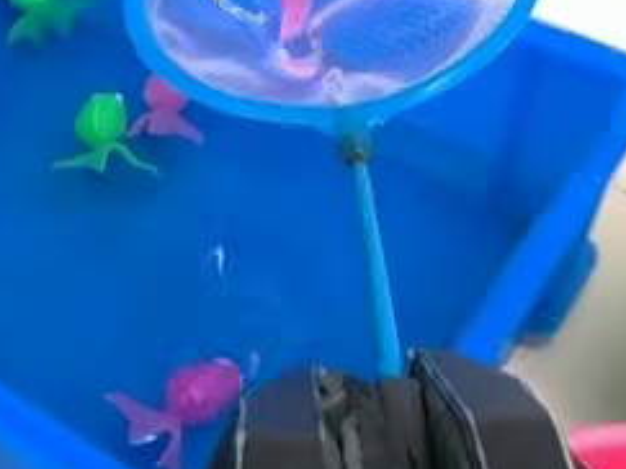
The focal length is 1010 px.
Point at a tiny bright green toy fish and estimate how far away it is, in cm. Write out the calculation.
Position in the image: (45, 9)
Edges: (16, 9), (83, 9)
Apparent span = 83 - 16 = 67 px
Real span ~ 2.7 cm
Depth = focal length * real span / apparent span = 1010 * 2.7 / 67 = 40.7 cm
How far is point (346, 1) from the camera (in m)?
0.20
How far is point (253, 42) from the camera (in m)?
0.19
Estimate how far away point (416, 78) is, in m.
0.18
